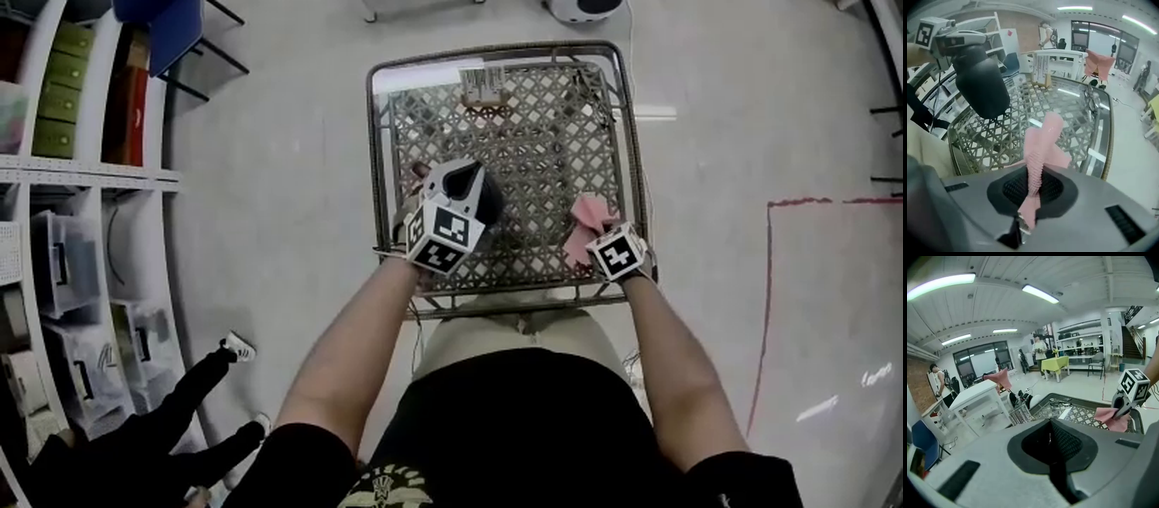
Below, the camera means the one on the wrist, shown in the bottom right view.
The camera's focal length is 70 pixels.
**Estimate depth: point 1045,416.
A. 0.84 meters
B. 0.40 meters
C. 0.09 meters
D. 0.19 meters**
B

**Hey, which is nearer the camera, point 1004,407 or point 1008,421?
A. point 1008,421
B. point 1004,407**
B

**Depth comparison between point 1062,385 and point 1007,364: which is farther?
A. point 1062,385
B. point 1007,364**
B

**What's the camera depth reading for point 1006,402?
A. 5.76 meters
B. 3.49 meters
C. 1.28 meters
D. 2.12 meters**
D

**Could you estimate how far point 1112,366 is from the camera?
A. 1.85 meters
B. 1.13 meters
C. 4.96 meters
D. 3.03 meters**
A

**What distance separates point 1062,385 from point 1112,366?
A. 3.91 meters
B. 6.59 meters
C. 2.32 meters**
C

